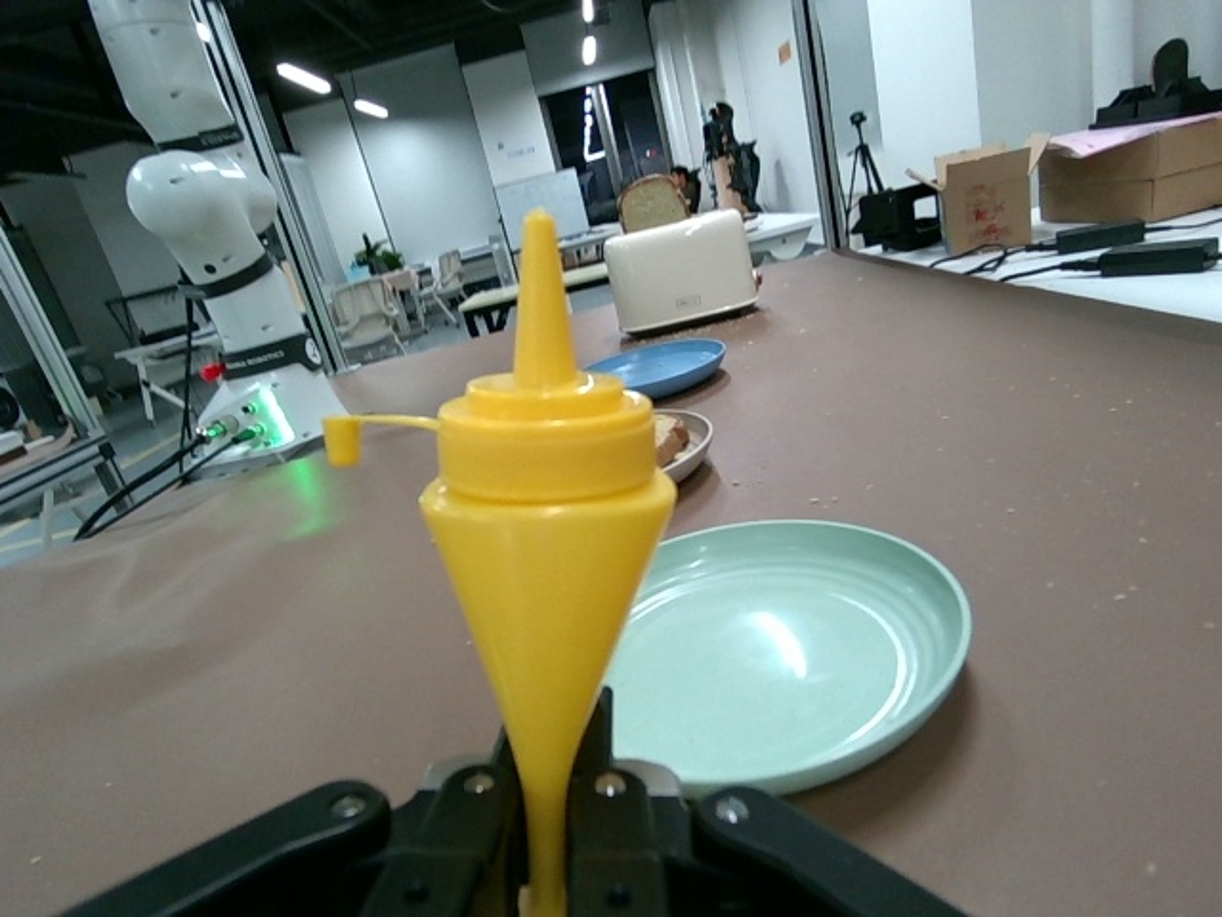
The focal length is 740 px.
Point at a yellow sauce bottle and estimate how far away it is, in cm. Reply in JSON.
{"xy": [548, 501], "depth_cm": 11.3}
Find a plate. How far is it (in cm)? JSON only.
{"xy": [787, 650], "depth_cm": 34.3}
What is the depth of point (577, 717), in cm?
12.3
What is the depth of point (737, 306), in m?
1.186
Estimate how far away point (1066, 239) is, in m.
1.083
